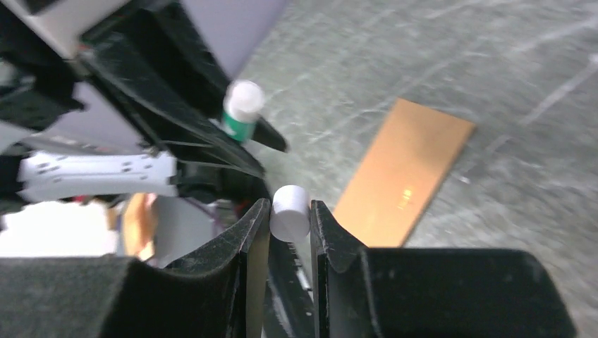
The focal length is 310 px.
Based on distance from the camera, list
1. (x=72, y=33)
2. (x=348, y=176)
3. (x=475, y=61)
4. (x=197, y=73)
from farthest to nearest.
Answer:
(x=348, y=176) → (x=475, y=61) → (x=197, y=73) → (x=72, y=33)

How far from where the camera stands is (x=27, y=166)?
41.7cm

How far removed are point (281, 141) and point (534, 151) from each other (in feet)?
0.849

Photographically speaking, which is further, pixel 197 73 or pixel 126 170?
pixel 126 170

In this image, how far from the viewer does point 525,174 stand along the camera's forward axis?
30.3 centimetres

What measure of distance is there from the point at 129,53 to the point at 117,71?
13 millimetres

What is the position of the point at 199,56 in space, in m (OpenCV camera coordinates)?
(-0.069, -0.072, 0.198)

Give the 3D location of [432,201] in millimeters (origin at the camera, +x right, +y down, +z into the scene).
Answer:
(150, 40, 357)

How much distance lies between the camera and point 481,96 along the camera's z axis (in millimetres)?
346

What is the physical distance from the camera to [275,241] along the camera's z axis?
1.682 ft

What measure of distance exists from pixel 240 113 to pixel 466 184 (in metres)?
0.277

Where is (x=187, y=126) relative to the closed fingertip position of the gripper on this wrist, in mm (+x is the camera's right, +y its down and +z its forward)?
(-69, -45, 46)

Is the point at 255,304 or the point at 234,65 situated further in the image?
the point at 234,65

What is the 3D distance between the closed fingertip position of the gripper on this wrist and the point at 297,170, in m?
0.368

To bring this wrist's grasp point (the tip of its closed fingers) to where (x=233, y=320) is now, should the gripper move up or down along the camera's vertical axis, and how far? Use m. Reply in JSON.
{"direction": "down", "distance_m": 0.017}

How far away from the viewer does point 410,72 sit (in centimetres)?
41.3

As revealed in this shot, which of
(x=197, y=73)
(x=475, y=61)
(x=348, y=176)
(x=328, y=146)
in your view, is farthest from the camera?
(x=328, y=146)

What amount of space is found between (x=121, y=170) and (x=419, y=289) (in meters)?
0.500

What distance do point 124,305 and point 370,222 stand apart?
385 mm

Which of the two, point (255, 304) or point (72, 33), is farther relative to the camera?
point (72, 33)

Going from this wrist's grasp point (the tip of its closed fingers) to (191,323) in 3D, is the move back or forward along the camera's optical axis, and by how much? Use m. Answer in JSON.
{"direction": "back", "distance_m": 0.095}

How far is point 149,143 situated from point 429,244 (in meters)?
0.305

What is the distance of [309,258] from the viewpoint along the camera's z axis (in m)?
0.459

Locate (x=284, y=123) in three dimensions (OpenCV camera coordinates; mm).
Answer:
(-37, -81, 566)

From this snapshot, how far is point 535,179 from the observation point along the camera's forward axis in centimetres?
29.7

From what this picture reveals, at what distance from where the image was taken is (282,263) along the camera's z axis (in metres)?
0.492

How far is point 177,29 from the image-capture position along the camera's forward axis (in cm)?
18.7
